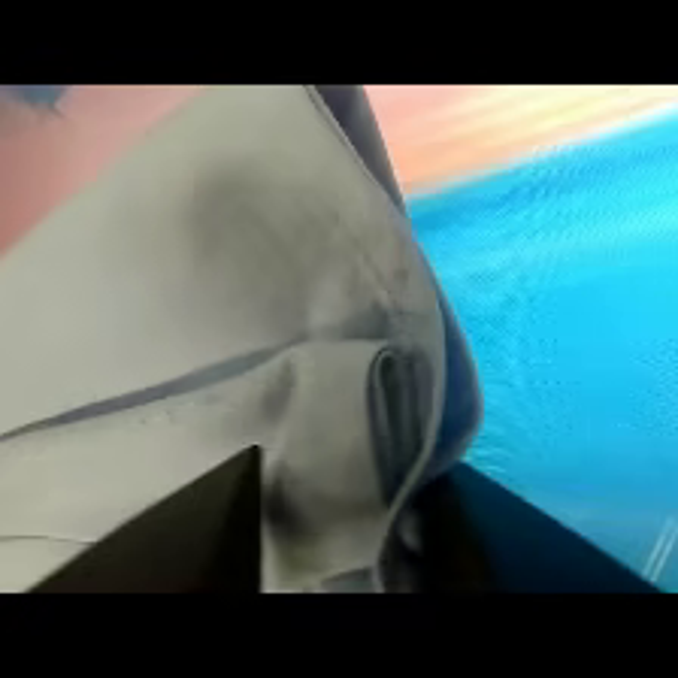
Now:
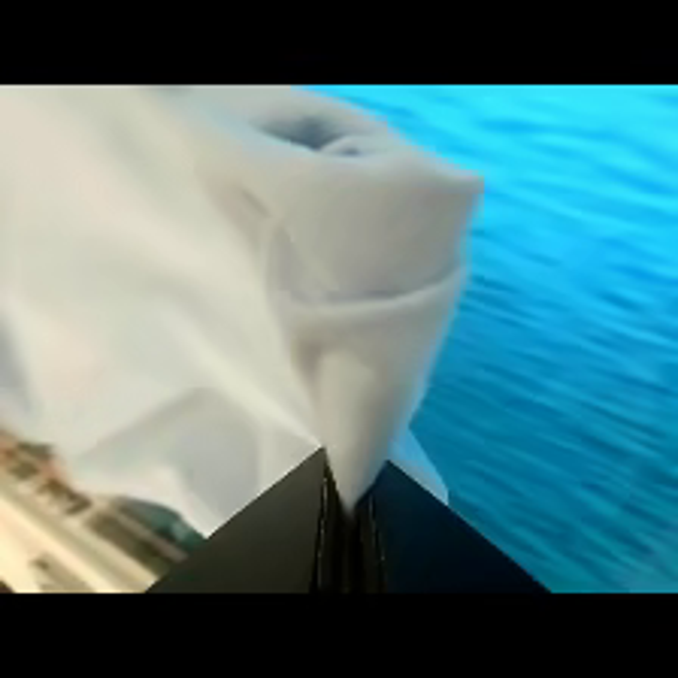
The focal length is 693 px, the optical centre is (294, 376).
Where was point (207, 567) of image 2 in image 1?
on the gripper
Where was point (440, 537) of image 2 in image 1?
on the gripper
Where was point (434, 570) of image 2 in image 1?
on the gripper
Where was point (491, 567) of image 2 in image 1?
on the gripper
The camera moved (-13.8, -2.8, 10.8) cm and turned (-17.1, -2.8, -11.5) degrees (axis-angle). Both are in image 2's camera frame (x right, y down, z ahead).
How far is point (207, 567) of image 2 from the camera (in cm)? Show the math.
Match in image 1: it moves with the camera, so can't triangulate
Estimated depth ≈ 11.1 cm
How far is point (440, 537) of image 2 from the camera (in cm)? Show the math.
Match in image 1: it moves with the camera, so can't triangulate
Estimated depth ≈ 12.2 cm
